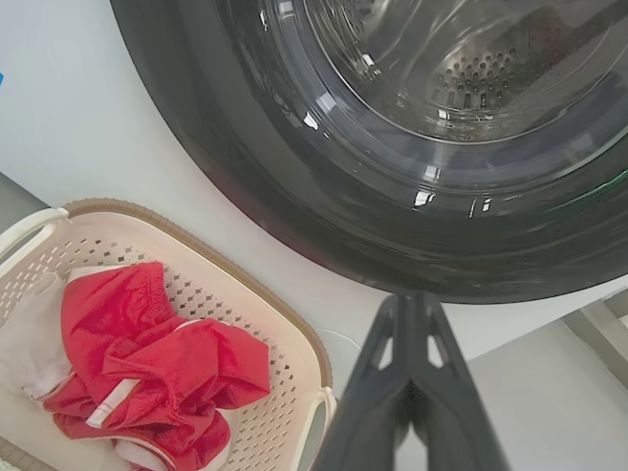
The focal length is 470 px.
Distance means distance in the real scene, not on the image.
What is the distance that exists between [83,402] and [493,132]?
0.45 meters

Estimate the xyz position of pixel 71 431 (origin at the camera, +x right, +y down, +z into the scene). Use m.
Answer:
(-0.215, 0.176, 0.447)

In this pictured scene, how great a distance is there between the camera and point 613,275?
13.95 inches

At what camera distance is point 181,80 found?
45.7 centimetres

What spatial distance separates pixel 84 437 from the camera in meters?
0.45

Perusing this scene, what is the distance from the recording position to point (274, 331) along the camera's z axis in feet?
1.79

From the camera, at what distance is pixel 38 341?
18.54 inches

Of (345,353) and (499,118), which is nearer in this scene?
(499,118)

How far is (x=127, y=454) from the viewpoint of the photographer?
44.2 cm

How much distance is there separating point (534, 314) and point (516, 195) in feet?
0.52

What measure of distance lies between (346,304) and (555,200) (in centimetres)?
27.9

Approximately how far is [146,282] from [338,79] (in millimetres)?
271

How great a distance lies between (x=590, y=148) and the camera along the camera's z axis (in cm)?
35.2

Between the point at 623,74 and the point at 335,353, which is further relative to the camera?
the point at 335,353

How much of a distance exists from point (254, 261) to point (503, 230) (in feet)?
0.96

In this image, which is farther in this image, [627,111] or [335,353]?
[335,353]

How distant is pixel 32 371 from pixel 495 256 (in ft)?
1.44

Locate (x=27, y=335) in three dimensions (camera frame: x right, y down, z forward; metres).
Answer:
(-0.261, 0.094, 0.474)

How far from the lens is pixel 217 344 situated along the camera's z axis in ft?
1.53

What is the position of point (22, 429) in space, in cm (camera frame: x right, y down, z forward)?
(-24.3, 16.4, 42.5)

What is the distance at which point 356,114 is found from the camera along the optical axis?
455 mm
